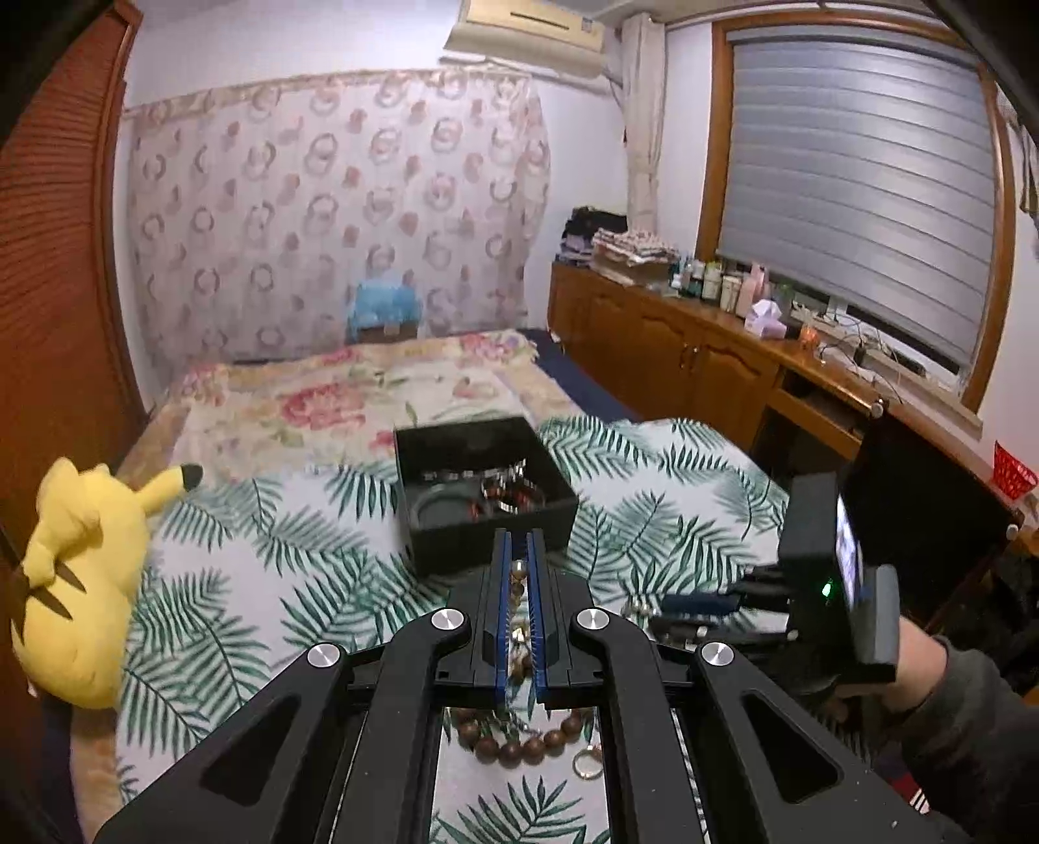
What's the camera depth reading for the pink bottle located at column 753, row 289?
1.313 m
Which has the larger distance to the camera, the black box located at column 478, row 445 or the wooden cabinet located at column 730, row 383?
the wooden cabinet
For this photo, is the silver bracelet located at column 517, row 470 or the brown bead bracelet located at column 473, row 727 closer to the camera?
the brown bead bracelet
